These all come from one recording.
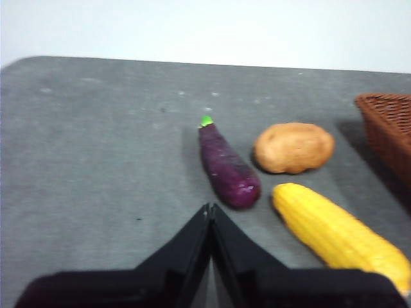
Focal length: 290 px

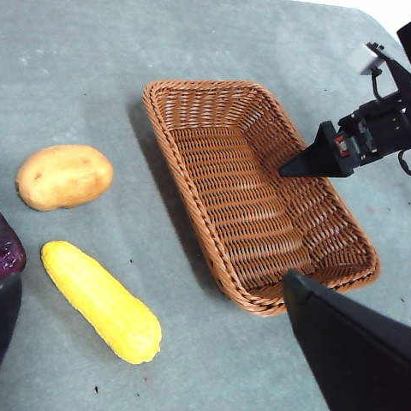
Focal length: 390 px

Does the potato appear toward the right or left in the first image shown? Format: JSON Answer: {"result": "right"}
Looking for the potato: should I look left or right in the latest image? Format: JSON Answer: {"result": "left"}
